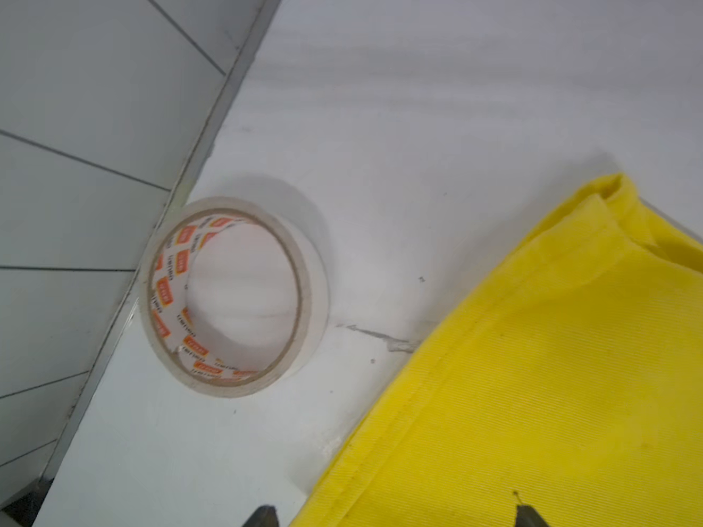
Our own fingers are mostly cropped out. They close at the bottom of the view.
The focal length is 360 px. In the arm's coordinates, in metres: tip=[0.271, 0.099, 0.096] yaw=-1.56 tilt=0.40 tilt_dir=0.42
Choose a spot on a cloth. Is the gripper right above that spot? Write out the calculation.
Cloth: pixel (618, 390)
Where the gripper would land: (400, 412)
Gap right in the image ≈ 0.097 m
Gap up in the image ≈ 0.014 m
Image right, in the arm's axes = (cos(yaw), sin(yaw)) = (cos(-1.56), sin(-1.56)) = (0.011, -1.000)
Image up, in the arm's axes = (-sin(yaw), cos(yaw)) = (1.000, 0.011)
Move = gap right × image right + gap up × image up = 0.097 × (0.011, -1.000) + 0.014 × (1.000, 0.011) = (0.015, -0.097) m
Target = tip + move = (0.271, 0.099) + (0.015, -0.097) = (0.286, 0.002) m
Length of the move = √(0.015² + (-0.097)²) = 0.098 m
Lined up (within 0.02 m)? 0.098 ≥ 0.02, so no
